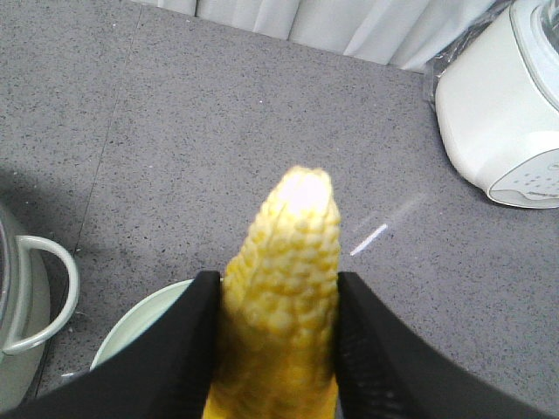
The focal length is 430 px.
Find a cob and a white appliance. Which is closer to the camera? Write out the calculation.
Cob: pixel (278, 312), depth ≈ 10.2 cm
White appliance: pixel (498, 93), depth ≈ 48.9 cm
Depths: 10.2 < 48.9
Closer: cob
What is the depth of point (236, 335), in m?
0.106
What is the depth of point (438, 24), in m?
0.575
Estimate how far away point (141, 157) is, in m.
0.463
